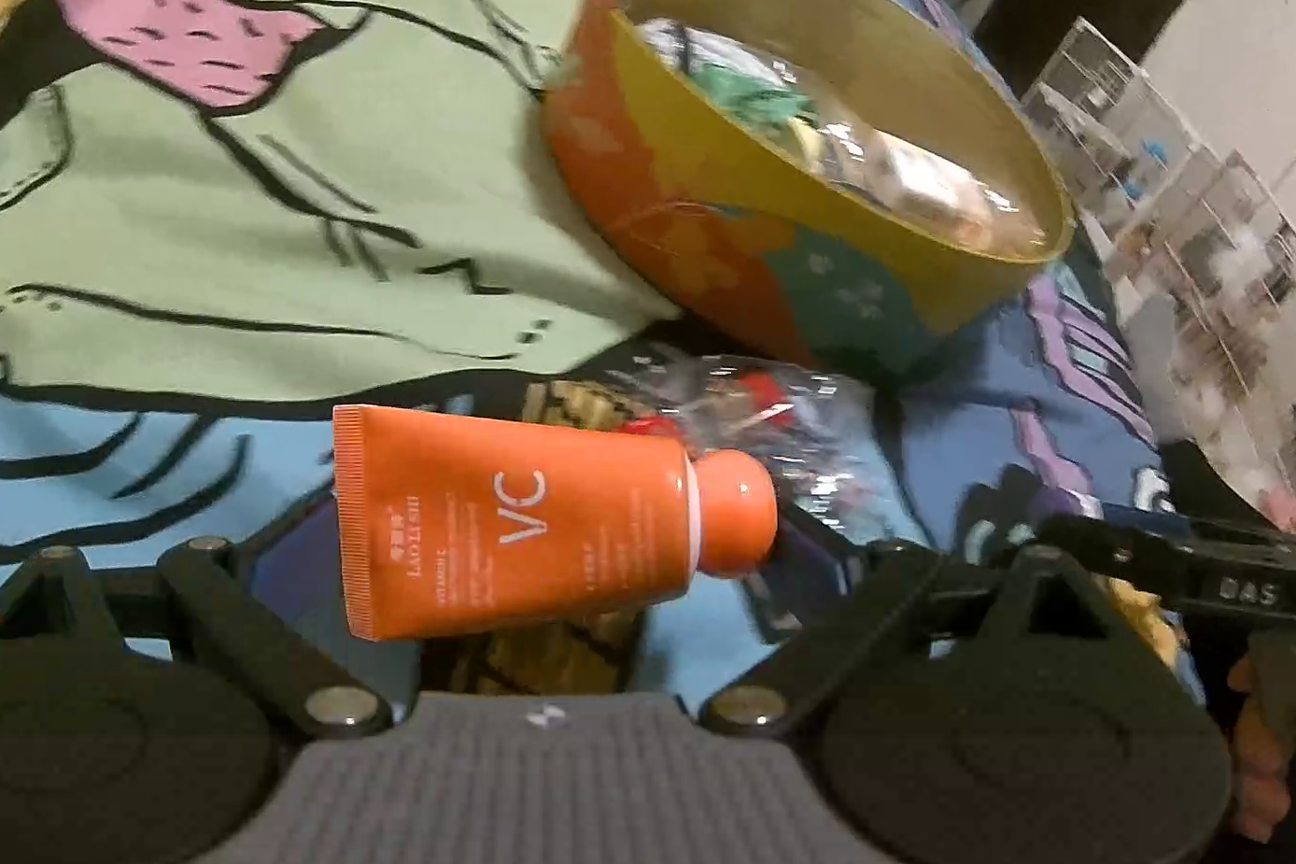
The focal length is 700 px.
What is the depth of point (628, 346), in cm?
25.2
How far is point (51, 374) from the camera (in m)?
0.157
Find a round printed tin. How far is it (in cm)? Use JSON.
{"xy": [649, 191], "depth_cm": 25.4}
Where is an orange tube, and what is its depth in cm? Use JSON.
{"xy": [518, 537], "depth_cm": 11.6}
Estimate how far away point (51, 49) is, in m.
0.227
